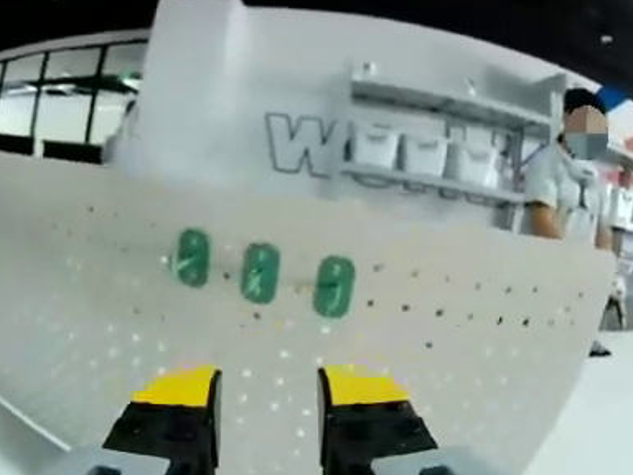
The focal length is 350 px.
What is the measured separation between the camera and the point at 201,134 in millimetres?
2429

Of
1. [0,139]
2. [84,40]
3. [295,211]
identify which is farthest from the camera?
[84,40]

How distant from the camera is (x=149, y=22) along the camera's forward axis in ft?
9.005

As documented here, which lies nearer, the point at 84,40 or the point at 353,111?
the point at 353,111

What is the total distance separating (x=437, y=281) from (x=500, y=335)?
7.4 cm

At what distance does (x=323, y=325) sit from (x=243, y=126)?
2644 mm

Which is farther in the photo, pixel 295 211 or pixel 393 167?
pixel 393 167

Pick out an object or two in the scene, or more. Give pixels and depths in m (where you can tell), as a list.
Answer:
- standing person [554, 193]
- pegboard [444, 343]: 0.242 m

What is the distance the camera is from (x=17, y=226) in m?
0.263

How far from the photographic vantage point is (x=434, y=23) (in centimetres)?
232.8

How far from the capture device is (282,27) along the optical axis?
2496 millimetres

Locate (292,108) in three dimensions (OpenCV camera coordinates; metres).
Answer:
(-0.172, -1.010, 2.603)

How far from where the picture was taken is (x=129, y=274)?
0.255 m

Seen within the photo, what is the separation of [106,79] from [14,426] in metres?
3.971

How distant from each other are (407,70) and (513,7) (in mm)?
1037

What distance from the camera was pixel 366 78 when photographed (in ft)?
6.482

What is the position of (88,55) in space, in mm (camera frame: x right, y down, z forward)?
(-2659, -2143, 3069)

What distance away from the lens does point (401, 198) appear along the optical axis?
2.670 meters
